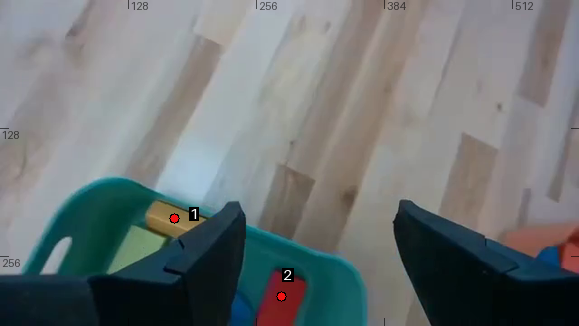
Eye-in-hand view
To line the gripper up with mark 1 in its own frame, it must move 6.1 cm down.
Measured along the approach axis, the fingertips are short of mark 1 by 10.3 cm.
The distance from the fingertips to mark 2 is 16.6 cm.
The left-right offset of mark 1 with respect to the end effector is 10.3 cm left.
